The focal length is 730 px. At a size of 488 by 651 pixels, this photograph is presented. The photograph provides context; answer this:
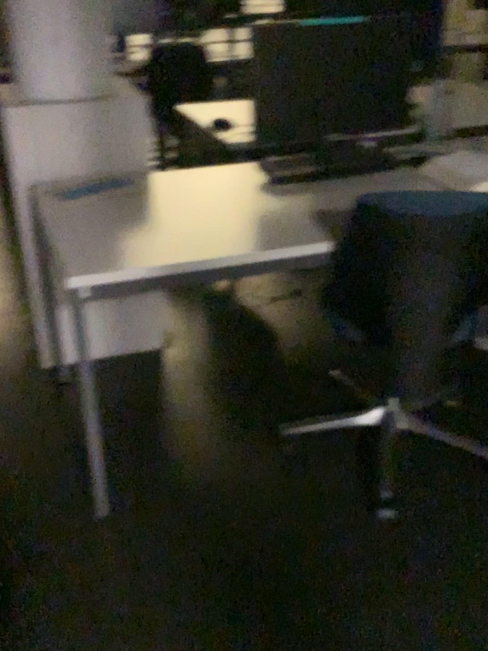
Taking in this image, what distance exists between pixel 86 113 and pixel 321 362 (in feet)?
3.98

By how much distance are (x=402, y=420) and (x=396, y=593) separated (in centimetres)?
55

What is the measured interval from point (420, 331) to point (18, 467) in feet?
4.11

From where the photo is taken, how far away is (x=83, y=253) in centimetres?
179

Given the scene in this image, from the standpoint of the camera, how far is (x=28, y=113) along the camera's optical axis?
238cm

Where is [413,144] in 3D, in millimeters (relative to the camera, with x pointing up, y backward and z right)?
(617, -2516, 576)

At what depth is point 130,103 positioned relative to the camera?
8.02ft

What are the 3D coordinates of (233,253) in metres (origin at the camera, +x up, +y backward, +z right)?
(0.18, -1.84, -0.03)

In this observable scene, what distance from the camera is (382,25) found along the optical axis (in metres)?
2.38

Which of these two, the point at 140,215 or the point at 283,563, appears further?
the point at 140,215

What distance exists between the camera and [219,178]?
2360mm

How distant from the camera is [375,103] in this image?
2.45m

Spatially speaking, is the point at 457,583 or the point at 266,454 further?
the point at 266,454

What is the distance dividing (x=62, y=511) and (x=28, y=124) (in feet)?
4.08

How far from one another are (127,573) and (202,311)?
1469 mm

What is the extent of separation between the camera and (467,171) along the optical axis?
7.54 feet

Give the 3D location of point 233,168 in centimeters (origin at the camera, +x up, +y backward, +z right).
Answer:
(52, -245, -4)

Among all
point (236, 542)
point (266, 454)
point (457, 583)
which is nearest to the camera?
point (457, 583)

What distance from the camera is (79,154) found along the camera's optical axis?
244cm

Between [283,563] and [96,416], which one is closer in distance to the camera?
[283,563]

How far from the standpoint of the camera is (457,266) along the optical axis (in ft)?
5.85

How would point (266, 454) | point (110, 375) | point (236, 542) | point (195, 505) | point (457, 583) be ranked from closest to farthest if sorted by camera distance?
point (457, 583) < point (236, 542) < point (195, 505) < point (266, 454) < point (110, 375)

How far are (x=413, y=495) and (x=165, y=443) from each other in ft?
2.53
